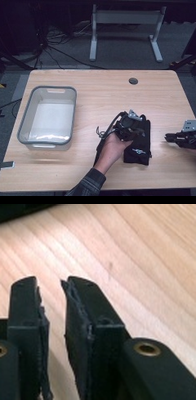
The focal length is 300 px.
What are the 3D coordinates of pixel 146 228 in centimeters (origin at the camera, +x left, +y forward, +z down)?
(-2.4, 16.2, -3.8)

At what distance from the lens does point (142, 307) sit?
5.61 inches

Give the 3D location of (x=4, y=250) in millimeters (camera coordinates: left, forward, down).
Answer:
(44, 140, -25)

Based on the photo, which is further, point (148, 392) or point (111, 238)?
point (111, 238)

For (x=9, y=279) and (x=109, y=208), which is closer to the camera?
(x=9, y=279)

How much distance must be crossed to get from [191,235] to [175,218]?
0.012 m

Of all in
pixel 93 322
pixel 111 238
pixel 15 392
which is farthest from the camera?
pixel 111 238

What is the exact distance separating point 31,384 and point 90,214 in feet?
0.356

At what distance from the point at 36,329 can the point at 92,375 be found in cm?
1.9

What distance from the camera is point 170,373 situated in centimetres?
6.6

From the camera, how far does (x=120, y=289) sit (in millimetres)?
144

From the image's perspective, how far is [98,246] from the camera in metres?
0.151

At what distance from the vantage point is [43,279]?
0.452ft

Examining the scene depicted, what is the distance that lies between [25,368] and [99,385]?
0.019 metres

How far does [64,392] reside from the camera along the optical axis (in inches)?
4.74

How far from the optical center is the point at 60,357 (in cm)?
12.5

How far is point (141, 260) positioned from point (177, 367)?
90 mm

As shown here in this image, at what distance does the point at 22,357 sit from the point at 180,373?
0.034 meters

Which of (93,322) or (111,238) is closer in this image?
(93,322)

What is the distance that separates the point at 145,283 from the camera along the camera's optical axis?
14.8cm

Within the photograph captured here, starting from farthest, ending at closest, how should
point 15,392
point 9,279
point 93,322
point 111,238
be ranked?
point 111,238 → point 9,279 → point 93,322 → point 15,392

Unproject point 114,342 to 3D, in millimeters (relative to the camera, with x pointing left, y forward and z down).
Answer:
(-4, 76, 10)

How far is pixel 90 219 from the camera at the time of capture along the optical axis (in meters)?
0.157
